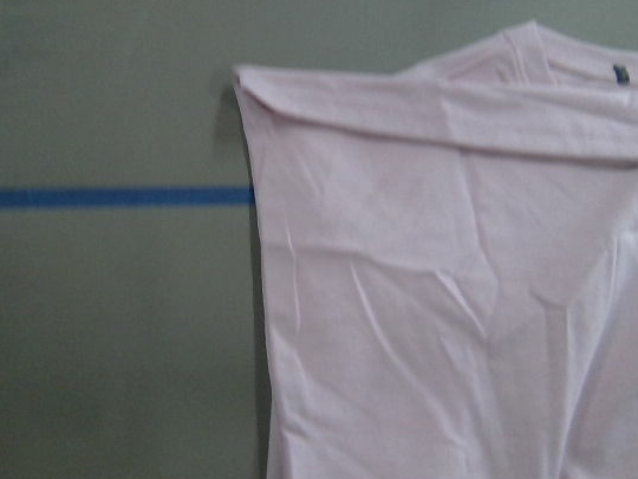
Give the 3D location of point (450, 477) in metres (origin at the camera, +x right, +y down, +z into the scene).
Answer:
(0.056, 0.101, 0.235)

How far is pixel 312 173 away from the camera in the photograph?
264 mm

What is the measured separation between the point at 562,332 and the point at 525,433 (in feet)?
0.170

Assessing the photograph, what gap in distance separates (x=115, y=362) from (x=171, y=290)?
0.037 m

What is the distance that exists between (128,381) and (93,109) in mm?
127

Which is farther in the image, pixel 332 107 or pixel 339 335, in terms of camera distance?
pixel 332 107

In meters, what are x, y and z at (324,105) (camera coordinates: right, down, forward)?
(0.003, -0.067, 0.276)

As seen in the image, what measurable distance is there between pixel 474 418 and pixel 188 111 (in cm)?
19.5

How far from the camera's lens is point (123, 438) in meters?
0.222

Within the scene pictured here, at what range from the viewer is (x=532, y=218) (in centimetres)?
27.9

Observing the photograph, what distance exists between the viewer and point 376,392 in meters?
0.241

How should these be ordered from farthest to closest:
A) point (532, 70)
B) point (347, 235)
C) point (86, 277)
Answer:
1. point (532, 70)
2. point (347, 235)
3. point (86, 277)

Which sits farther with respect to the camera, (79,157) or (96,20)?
(96,20)

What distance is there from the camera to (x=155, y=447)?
0.223 metres

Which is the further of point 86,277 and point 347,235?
point 347,235

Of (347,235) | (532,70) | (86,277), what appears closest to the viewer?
(86,277)

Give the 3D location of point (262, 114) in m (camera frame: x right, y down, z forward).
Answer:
(-0.028, -0.062, 0.271)

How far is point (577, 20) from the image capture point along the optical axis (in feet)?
1.063

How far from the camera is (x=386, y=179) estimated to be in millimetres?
272

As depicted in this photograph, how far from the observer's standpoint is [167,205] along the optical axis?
252 millimetres

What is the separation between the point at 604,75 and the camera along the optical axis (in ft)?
1.033

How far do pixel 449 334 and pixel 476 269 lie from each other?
0.035 meters

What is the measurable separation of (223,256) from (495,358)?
13.3 cm
